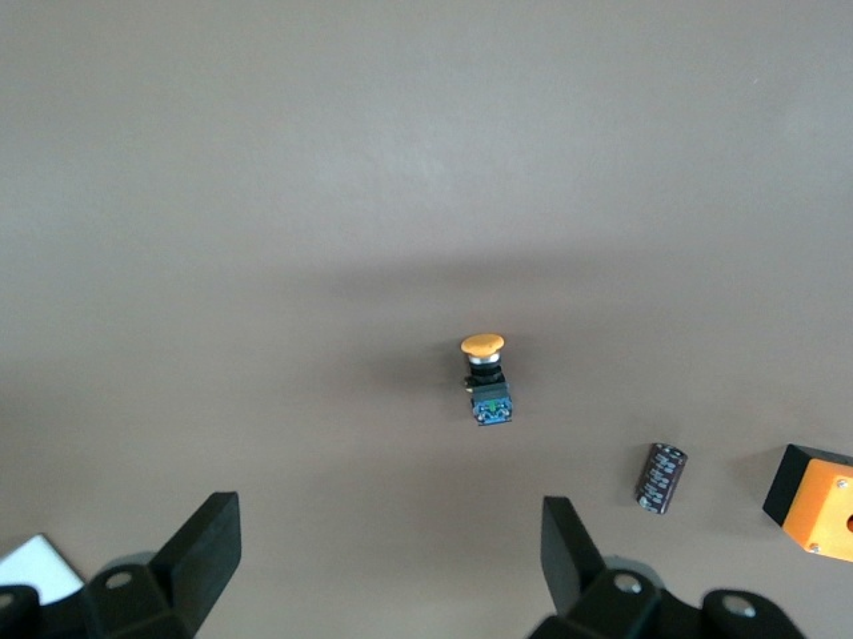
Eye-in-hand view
[request] To stop the dark cylinder at (663, 475) from being pushed sideways into the button at (488, 378), which side of the dark cylinder at (663, 475) should a stopper go on, right or left, as the camera sees it?
[reply] left
[request] A guess about which side of the orange block at (816, 501) the button at (488, 378) is on turned out correct. Which side was guessed, left or right?
[reply] left
[request] If the orange block at (816, 501) is towed to the right on screen, is it being pulled toward the dark cylinder at (663, 475)?
[reply] no
